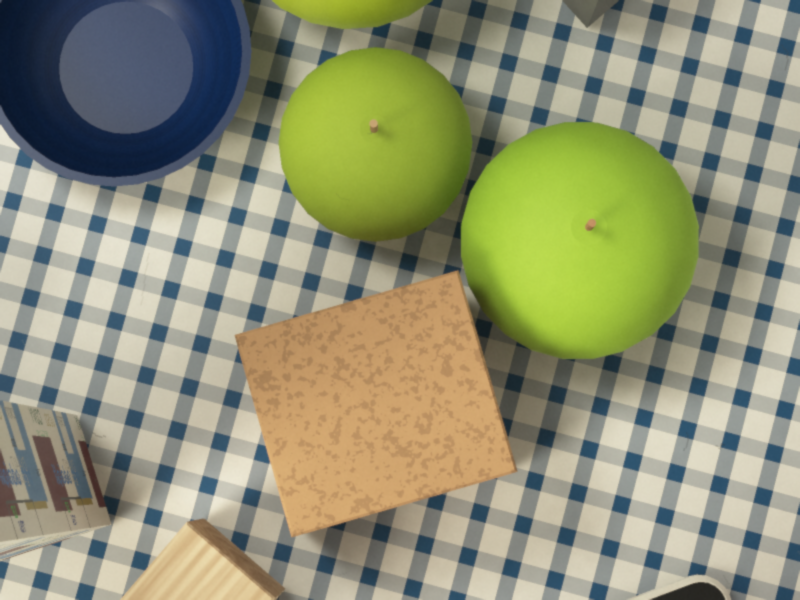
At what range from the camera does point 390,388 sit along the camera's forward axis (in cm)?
60.8

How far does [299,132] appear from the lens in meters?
0.63

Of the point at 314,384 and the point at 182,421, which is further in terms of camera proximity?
the point at 182,421

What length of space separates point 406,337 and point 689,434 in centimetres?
12.0

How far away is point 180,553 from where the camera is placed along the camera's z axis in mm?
617

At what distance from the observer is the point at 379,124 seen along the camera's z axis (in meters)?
0.62

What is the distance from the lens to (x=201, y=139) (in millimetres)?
658

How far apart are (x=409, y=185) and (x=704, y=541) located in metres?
0.16

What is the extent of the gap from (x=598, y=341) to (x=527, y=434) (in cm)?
6.2

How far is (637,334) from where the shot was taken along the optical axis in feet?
2.06

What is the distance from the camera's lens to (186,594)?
0.62m

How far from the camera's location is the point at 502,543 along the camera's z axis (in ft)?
2.20

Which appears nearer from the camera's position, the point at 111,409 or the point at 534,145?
the point at 534,145

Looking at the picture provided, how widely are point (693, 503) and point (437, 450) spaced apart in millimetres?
111

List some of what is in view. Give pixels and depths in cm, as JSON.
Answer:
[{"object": "bowl", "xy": [120, 83], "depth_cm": 68.0}]

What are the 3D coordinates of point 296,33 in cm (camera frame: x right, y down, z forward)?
(-3.6, -9.2, 68.6)

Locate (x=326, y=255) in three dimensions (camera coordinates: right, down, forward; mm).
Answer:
(-25, -15, 679)
